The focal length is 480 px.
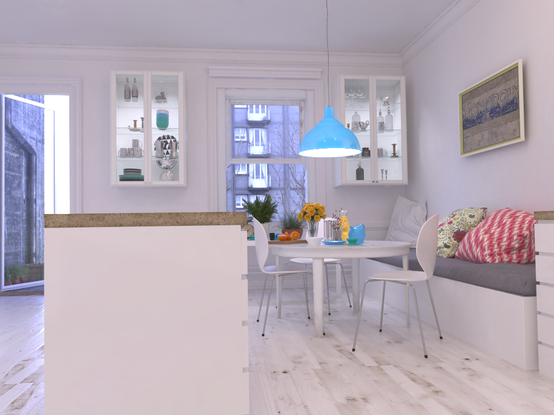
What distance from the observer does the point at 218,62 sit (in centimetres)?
590

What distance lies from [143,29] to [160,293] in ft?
14.5

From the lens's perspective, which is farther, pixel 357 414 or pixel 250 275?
pixel 250 275

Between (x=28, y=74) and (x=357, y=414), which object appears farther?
(x=28, y=74)

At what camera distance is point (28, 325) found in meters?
3.90

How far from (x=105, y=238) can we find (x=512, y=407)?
180 centimetres

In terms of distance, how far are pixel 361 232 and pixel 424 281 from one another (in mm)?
631

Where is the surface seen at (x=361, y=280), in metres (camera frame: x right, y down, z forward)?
(0.97, 0.84, 5.52)

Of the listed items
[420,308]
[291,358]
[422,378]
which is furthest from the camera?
[420,308]

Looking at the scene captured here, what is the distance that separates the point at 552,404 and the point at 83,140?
530 centimetres

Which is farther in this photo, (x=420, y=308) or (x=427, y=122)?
(x=427, y=122)

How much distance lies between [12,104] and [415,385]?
5812 millimetres

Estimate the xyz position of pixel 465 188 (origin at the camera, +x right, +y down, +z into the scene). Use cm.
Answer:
(182, -19, 462)

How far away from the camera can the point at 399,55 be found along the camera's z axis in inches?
241

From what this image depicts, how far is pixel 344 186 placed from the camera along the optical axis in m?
5.95

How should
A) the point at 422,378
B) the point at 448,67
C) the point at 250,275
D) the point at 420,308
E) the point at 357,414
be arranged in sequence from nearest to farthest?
the point at 357,414 < the point at 422,378 < the point at 420,308 < the point at 448,67 < the point at 250,275

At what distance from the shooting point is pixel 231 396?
1597 millimetres

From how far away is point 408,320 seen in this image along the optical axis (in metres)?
3.59

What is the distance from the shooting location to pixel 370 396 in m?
2.20

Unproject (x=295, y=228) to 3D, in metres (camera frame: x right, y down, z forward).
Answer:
(0.20, 0.23, 5.21)

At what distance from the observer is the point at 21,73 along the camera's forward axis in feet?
18.5

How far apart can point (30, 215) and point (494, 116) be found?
5.54 meters

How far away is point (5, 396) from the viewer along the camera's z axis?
7.42 ft
